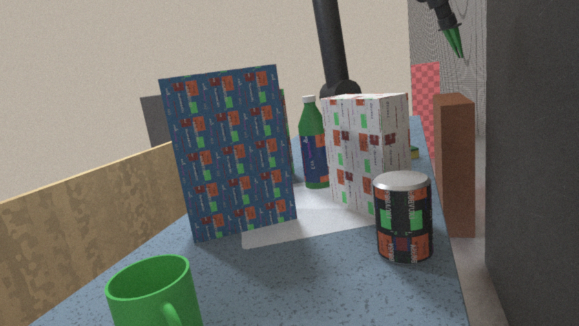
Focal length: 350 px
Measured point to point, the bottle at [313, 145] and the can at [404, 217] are 36.0 cm apart.
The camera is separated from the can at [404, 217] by 43.1 cm.
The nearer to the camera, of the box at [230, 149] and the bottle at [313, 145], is the box.
